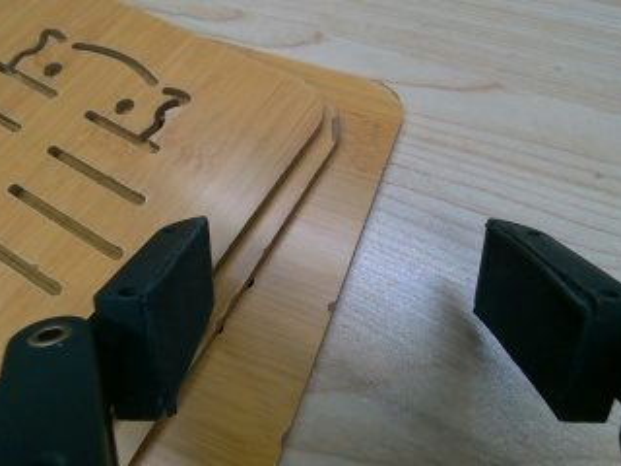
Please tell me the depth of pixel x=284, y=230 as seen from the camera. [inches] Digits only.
4.7
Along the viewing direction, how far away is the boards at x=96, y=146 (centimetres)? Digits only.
12.8
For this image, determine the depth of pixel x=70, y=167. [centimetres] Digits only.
12.5
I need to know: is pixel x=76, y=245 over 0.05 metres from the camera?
yes
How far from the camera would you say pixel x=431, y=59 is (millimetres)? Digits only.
149
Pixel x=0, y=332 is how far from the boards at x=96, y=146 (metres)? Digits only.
0.058
